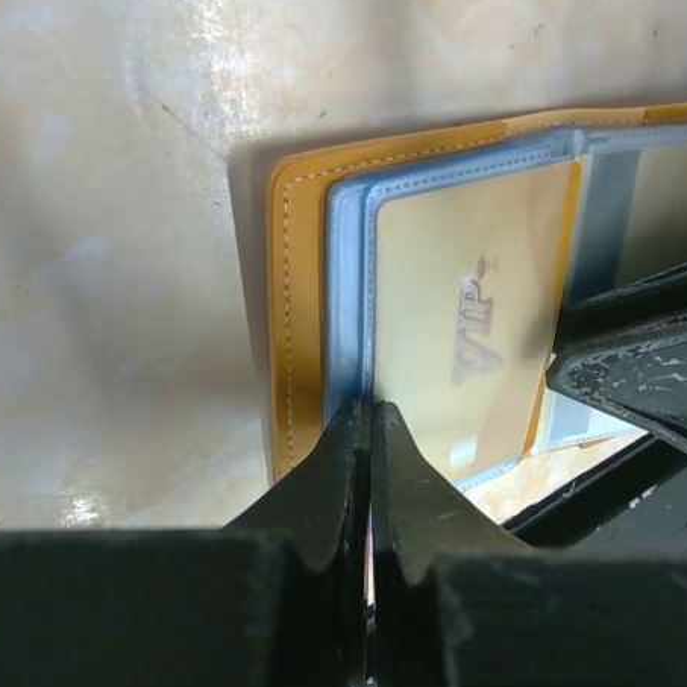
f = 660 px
if the hand moves 3.5 centimetres straight ahead, does it still fall short of the tan-gold card marked VIP at column 464, row 319
No

How far would the fingers have to move in a straight line to touch the holder at column 298, row 304 in centimeters?
Approx. 3.5 centimetres

The tan-gold card marked VIP at column 464, row 319 left of the gripper?
No

